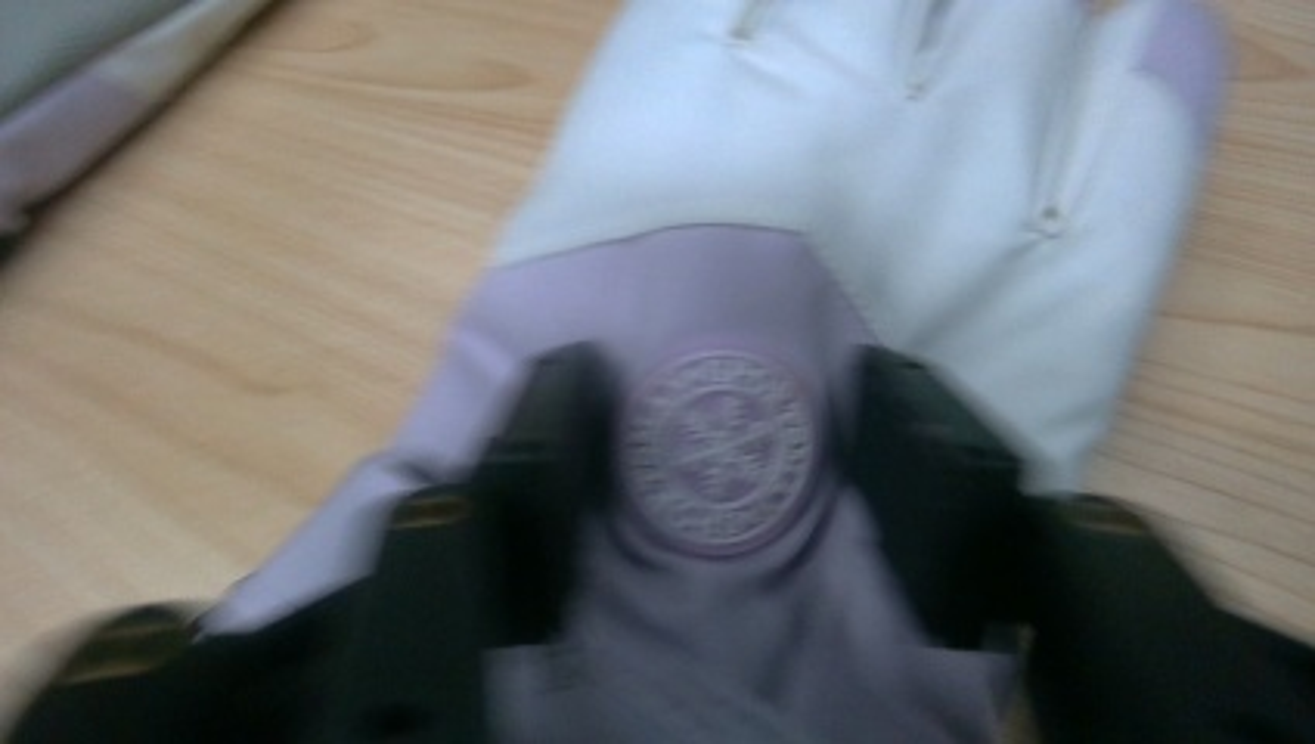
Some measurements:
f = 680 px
Need depth of the round embossed badge from the camera.
1: 0.098 m
2: 0.068 m
1
The round embossed badge width?
1: 0.016 m
2: 0.047 m
3: 0.028 m
3
